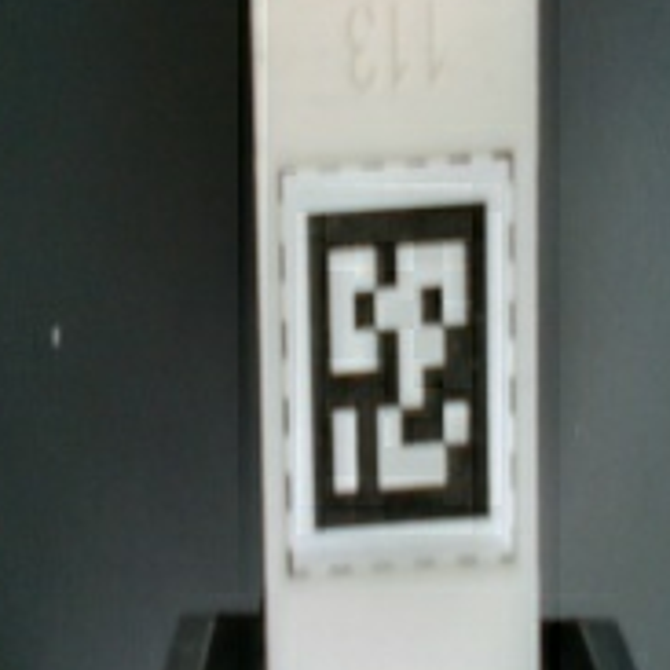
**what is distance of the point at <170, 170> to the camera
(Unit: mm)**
112 mm

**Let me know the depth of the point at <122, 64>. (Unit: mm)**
109 mm

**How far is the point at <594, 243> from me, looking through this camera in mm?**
121 mm

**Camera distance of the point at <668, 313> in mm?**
124 mm

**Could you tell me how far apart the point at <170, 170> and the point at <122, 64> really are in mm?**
13 mm

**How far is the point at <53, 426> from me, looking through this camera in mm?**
114 mm

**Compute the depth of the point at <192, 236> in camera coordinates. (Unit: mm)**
113 mm

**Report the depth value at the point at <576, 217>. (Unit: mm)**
120 mm

